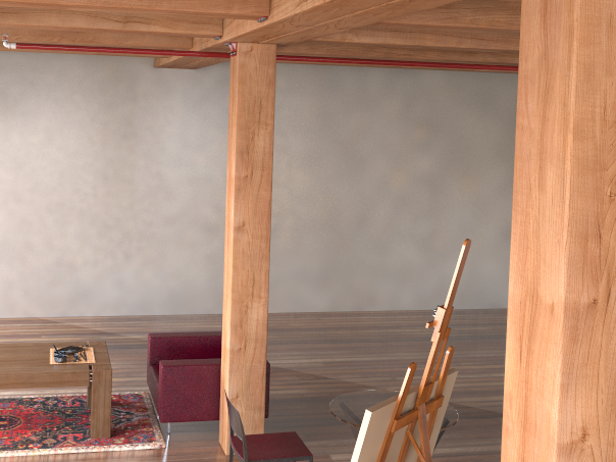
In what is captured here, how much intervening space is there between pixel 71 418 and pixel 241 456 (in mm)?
2939

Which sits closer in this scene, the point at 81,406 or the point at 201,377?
the point at 201,377

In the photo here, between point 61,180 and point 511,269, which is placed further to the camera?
point 61,180

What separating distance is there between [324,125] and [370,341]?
287cm

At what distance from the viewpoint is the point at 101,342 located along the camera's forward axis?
7.81 m

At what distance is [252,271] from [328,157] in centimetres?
514

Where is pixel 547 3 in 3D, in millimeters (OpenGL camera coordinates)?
(653, 622, -2465)

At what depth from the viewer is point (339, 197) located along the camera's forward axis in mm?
11805

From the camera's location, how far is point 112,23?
20.4 ft

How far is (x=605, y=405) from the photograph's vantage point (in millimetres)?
2504

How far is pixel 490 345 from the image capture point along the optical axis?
1060cm

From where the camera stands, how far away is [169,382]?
7.05 meters

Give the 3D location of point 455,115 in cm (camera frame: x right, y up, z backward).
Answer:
(196, 154, -1210)

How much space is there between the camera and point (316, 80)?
1151 centimetres

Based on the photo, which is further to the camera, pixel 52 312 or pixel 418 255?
pixel 418 255

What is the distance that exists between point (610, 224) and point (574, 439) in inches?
22.7

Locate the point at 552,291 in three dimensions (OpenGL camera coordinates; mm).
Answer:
(651, -158, -2475)

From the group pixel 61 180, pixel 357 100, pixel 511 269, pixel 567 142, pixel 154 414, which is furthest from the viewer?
pixel 357 100

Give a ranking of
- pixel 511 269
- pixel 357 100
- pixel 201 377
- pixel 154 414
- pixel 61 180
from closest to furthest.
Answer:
pixel 511 269
pixel 201 377
pixel 154 414
pixel 61 180
pixel 357 100

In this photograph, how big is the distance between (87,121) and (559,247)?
910 centimetres

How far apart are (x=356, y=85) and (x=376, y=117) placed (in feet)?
1.67

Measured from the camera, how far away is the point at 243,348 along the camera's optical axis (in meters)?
6.81

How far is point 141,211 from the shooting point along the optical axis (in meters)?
11.1
